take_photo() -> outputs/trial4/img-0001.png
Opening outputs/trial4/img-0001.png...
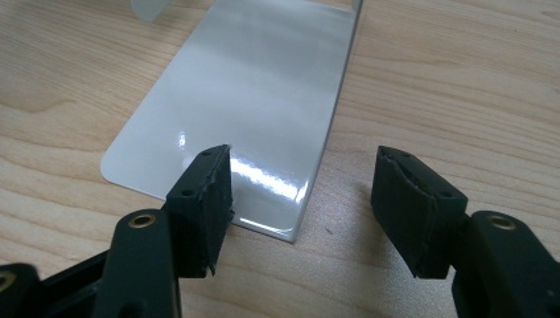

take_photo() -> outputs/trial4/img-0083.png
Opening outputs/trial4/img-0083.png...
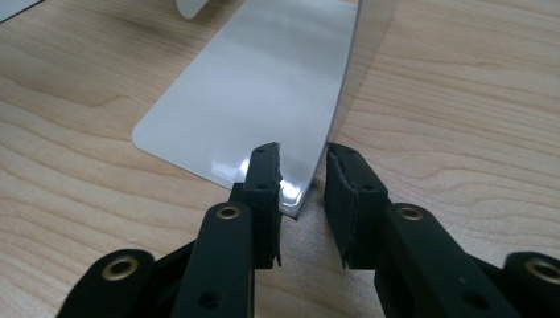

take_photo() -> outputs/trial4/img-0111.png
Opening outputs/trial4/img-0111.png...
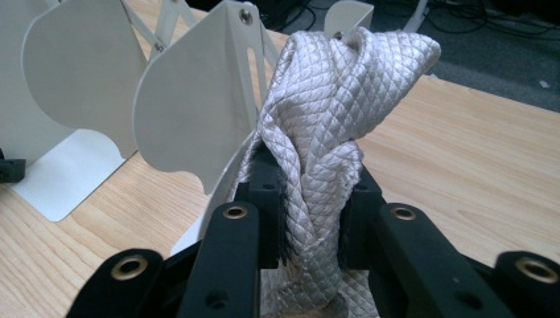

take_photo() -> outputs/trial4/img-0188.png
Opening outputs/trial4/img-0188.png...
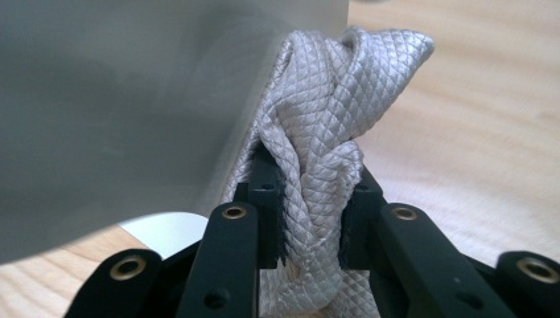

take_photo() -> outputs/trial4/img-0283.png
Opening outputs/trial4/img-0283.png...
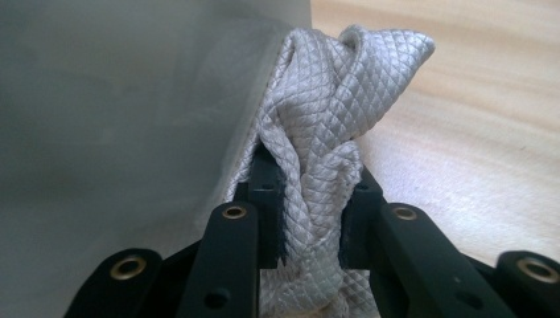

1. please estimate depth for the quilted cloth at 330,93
Approximately 8.4 cm.
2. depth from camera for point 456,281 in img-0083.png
Approximately 4.8 cm.
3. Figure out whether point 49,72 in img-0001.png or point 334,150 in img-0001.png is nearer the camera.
Point 334,150 in img-0001.png.
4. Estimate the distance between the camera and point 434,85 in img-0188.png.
Approximately 18.0 cm.
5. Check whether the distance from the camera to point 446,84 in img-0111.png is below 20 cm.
Nope.
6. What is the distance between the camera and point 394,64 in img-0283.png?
Approximately 8.6 cm.
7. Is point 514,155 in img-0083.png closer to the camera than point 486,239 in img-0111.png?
Yep.
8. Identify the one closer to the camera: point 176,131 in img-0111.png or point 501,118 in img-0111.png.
Point 176,131 in img-0111.png.
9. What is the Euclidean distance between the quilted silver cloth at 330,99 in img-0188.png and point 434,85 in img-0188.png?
Approximately 13.2 cm.
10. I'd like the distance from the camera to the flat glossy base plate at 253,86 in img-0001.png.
Approximately 13.7 cm.
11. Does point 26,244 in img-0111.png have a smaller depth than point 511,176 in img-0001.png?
Nope.
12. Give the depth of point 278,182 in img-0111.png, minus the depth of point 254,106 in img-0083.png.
-5.5 cm.
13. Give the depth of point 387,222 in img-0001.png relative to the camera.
Approximately 8.6 cm.
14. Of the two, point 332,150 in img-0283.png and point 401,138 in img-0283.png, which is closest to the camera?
Point 332,150 in img-0283.png.
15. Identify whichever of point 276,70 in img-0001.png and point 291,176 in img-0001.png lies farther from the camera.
Point 276,70 in img-0001.png.
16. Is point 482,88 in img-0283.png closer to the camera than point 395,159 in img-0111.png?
Yep.
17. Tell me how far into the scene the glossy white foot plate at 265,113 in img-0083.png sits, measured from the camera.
Approximately 13.3 cm.
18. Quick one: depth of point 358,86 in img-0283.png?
Approximately 8.3 cm.
